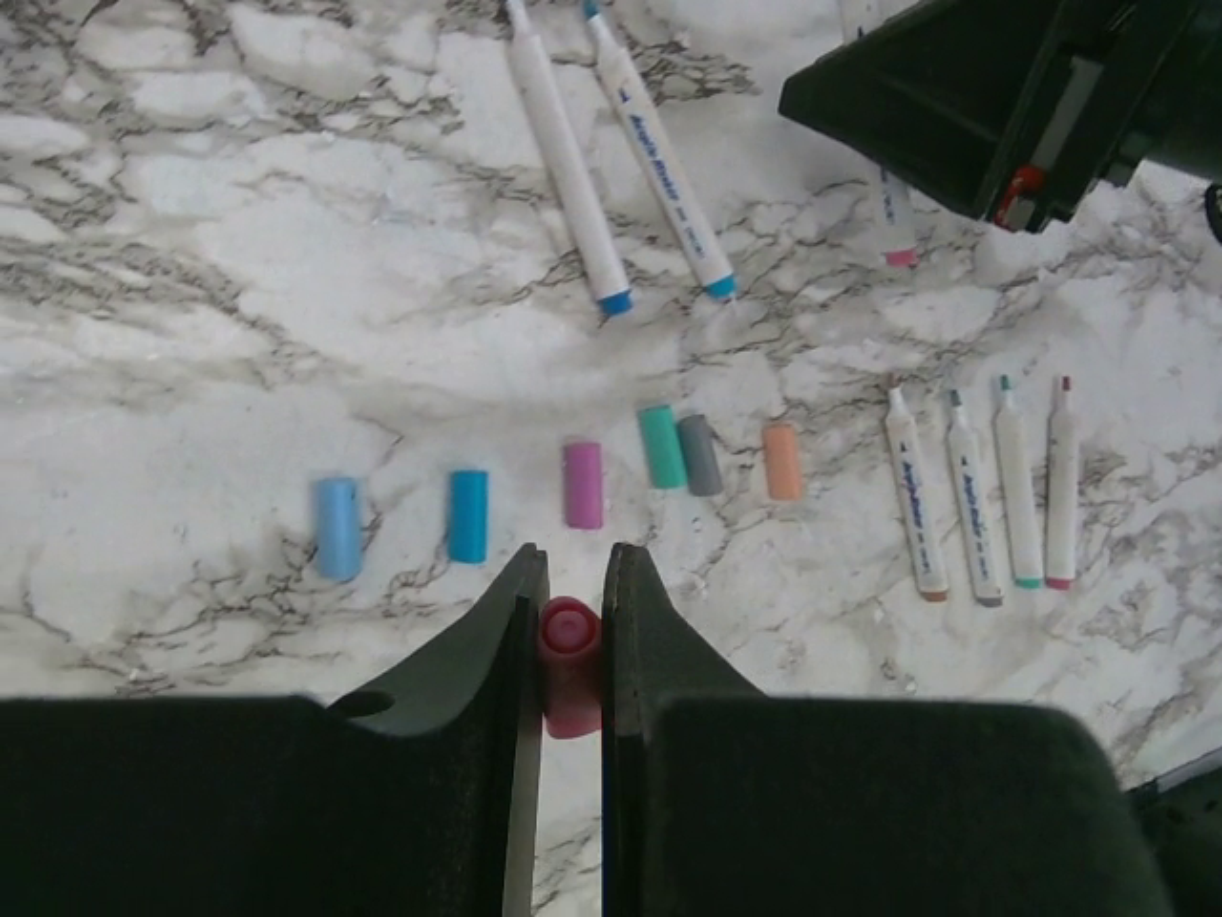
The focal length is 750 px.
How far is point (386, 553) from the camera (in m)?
0.245
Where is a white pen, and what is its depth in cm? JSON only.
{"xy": [527, 56], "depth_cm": 24.3}
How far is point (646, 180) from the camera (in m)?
0.274
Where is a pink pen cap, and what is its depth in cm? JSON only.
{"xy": [569, 629], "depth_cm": 12.3}
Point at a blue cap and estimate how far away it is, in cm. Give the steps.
Position in the image: (337, 495)
Edges: (336, 478), (341, 581)
Apparent size = √((341 - 336)² + (581 - 478)²) = 103 px
True size ≈ 3.2 cm
Depth = focal length · true size / apparent size = 750 · 3.2 / 103 = 23.3 cm
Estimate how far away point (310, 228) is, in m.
0.225
